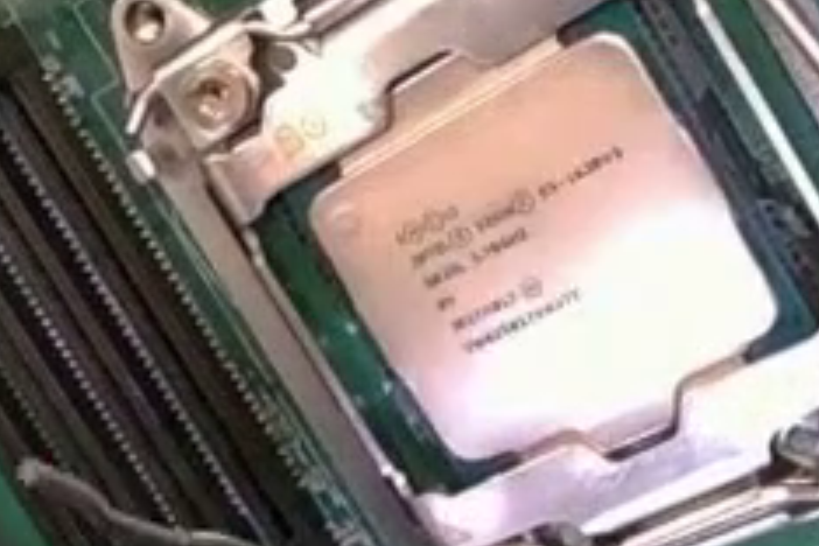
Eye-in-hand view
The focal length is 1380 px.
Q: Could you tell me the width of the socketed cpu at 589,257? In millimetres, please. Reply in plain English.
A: Probably around 44 mm.
